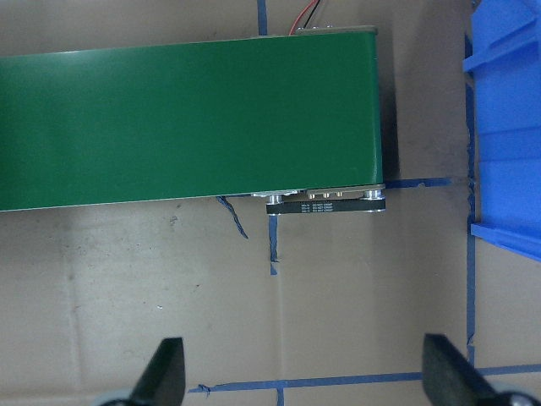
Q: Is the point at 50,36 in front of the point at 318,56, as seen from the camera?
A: no
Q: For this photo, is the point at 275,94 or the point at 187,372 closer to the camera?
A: the point at 275,94
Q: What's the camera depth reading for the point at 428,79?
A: ~45.5 centimetres
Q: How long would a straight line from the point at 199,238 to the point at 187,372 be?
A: ~16.8 centimetres
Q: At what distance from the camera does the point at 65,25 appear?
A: ~44.4 centimetres
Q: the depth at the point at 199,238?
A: ~46.9 centimetres
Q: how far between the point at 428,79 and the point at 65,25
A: ~42.1 centimetres
